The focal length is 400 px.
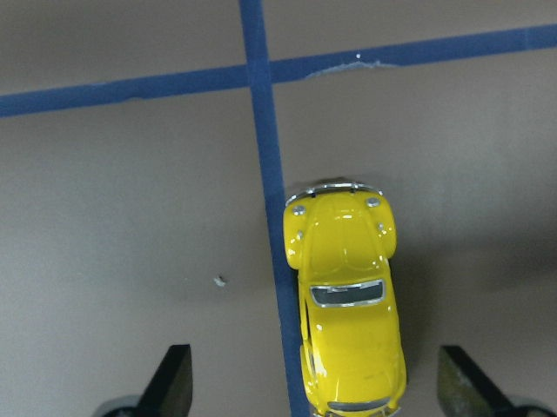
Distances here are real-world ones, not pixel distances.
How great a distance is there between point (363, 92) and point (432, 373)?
14.2cm

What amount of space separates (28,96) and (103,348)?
0.426 feet

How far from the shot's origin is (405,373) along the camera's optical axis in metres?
0.166

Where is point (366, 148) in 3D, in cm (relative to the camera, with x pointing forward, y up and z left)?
(18.6, 2.8, -3.9)

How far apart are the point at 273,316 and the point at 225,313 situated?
2.4 cm

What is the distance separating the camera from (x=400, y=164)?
0.187 m

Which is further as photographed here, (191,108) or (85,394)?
(85,394)

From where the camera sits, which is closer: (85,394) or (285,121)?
(285,121)

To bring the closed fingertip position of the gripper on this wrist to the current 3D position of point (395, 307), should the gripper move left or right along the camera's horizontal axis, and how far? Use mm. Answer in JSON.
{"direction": "right", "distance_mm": 34}

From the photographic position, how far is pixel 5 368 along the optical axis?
212 millimetres

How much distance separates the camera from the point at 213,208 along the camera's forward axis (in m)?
0.194

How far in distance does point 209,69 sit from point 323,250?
97mm

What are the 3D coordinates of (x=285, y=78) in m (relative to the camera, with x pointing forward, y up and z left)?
(0.183, 0.059, -0.002)

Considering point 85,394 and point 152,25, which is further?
point 85,394

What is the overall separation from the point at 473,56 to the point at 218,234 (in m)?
0.143

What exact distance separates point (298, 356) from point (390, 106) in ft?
0.425

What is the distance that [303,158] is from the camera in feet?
0.617

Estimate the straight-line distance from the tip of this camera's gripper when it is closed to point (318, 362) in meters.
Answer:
0.006

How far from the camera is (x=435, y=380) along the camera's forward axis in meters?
0.202

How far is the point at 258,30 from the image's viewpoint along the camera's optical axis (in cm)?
18.1

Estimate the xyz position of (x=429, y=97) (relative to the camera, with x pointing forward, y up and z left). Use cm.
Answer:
(18.2, 5.0, -6.6)

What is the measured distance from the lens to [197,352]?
0.205m

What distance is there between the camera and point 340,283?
0.161m

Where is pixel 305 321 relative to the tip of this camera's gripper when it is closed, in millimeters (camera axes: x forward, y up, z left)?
(6, 12, 2)

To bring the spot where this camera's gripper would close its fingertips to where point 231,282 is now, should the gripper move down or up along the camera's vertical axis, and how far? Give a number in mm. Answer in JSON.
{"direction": "up", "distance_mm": 21}
